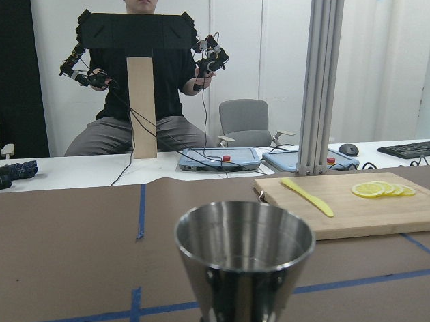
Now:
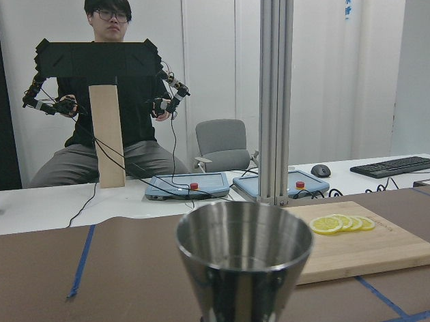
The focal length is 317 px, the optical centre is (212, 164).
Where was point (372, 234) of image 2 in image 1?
[413, 199]
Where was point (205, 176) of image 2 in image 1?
[235, 150]
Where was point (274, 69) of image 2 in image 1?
[322, 39]
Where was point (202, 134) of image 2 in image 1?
[225, 113]
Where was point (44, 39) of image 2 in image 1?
[86, 10]
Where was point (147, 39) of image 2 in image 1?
[184, 12]
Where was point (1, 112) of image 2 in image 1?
[31, 85]
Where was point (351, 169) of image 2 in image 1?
[378, 149]
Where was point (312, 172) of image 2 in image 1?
[339, 150]
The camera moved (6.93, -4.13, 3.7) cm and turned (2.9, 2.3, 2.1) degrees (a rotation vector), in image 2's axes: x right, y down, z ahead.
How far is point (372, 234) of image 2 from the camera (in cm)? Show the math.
In image 1: (413, 199)
Lens distortion: small
Corrected for the turn = (413, 199) rotated by (-2.9, -2.3, -2.1) degrees = (398, 207)
Shift in y = 207 − 234 = -27 px
Pixels from centre = 207 − 164 = 43 px
Depth = (focal length × move down − pixels from centre × move ahead) ÷ shift = (317 × (-4.13) − 43 × 3.7) ÷ (-27) = (-1309.21 − 159.1) ÷ (-27) = -1468.31 ÷ (-27) = 54.4 cm
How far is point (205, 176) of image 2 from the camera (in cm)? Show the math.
In image 1: (235, 150)
Lens distortion: small
Corrected for the turn = (235, 150) rotated by (-2.9, -2.3, -2.1) degrees = (222, 165)
Shift in x = 222 − 205 = 17 px
Pixels from centre = 222 − 212 = 10 px
Depth = (focal length × move right − pixels from centre × move ahead) ÷ shift = (317 × 6.93 − 10 × 3.7) ÷ 17 = (2196.81 − 37) ÷ 17 = 2159.81 ÷ 17 = 127.0 cm
